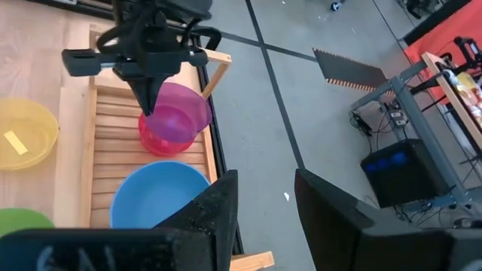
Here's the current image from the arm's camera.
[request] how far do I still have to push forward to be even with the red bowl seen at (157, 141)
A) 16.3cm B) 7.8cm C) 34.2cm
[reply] C) 34.2cm
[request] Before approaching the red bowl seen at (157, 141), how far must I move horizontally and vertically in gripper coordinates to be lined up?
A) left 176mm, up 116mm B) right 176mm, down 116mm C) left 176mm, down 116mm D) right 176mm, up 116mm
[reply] C) left 176mm, down 116mm
